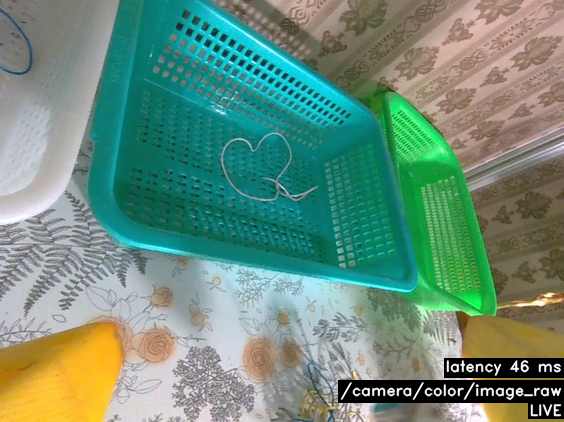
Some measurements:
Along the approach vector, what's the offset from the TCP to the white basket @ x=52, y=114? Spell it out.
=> One hundred forty-three millimetres
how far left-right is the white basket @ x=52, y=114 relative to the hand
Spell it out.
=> Left one hundred forty-five millimetres
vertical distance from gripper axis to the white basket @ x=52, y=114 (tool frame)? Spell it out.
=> Up thirty-five millimetres
